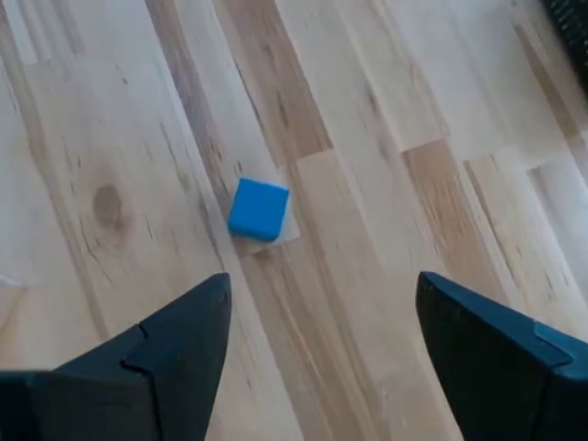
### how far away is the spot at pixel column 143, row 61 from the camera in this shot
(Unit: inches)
10.6

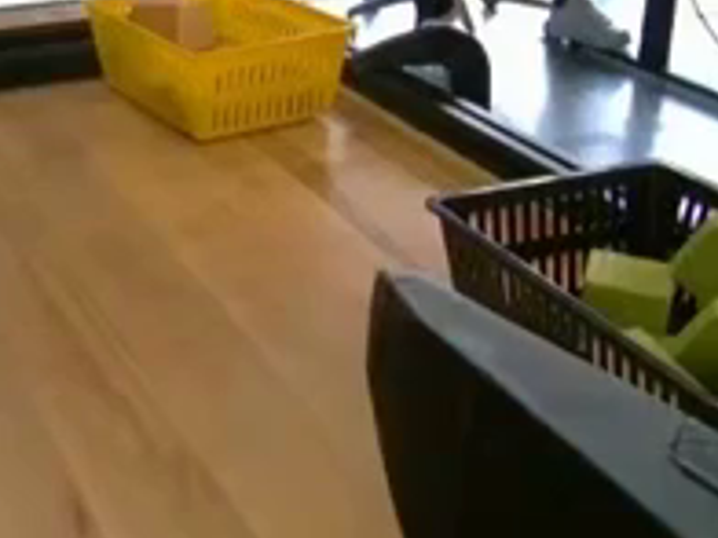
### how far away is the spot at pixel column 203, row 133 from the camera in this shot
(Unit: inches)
26.3

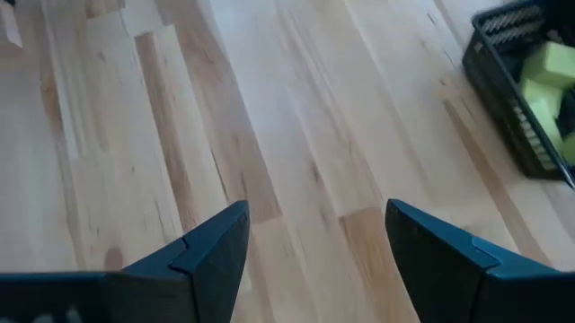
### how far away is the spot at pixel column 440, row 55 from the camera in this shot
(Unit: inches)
11.5

